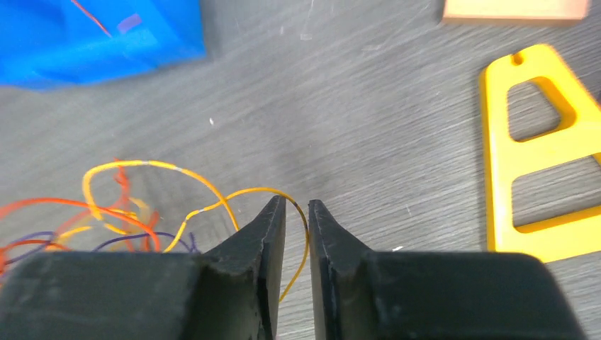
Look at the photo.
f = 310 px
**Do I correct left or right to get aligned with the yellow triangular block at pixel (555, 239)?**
My answer: right.

